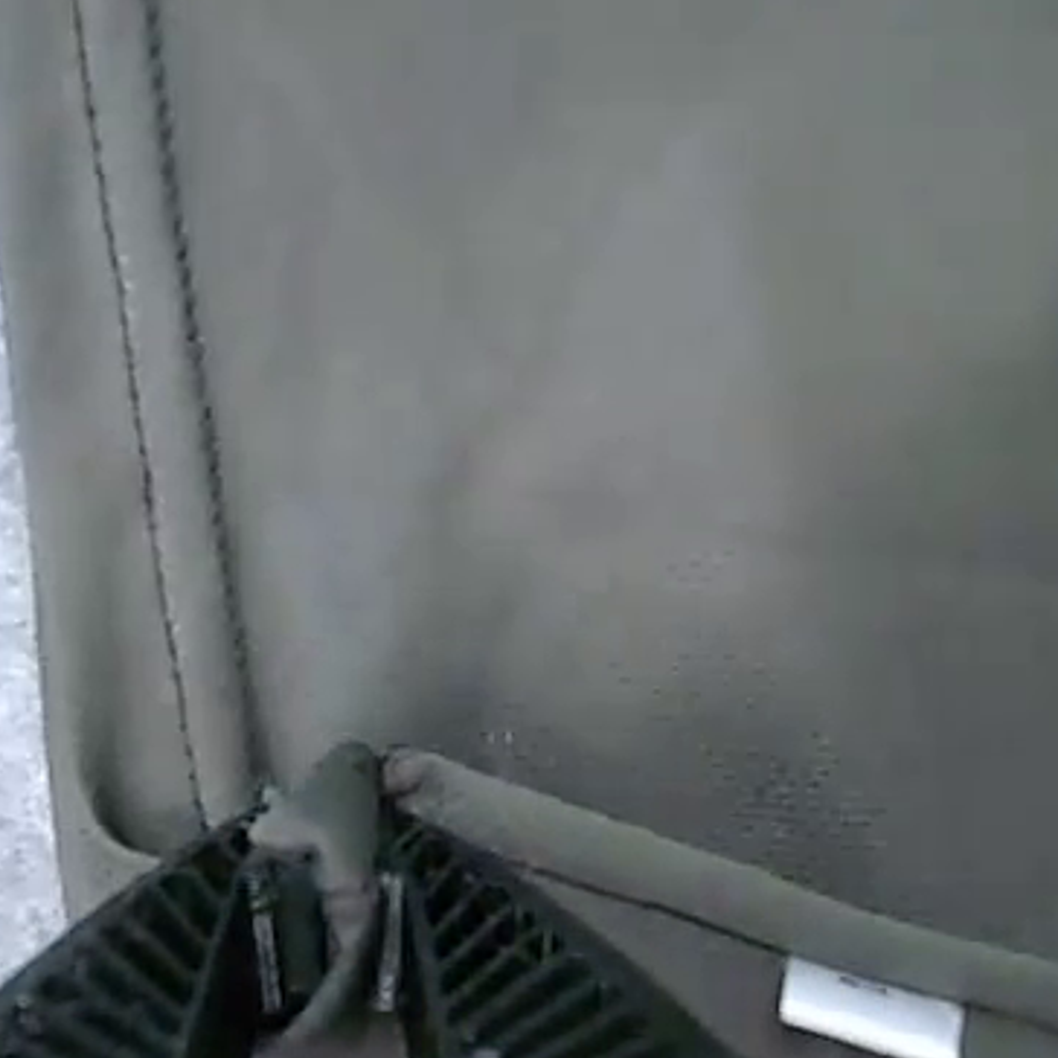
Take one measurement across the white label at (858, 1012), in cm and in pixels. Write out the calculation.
Real size ≈ 1.8 cm
Opposite edges: (780, 990), (959, 1042)
Size in the image = √((959 - 780)² + (1042 - 990)²) = 186 px
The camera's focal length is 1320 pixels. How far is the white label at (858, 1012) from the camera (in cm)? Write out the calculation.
Distance = focal length · real size / size in the image = 1320 · 1.8 / 186 = 12.8 cm
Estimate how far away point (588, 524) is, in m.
0.129
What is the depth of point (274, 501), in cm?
13.0
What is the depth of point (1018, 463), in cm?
12.6
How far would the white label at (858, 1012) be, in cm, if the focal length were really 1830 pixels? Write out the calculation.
Distance = focal length · real size / size in the image = 1830 · 1.8 / 186 = 17.7 cm
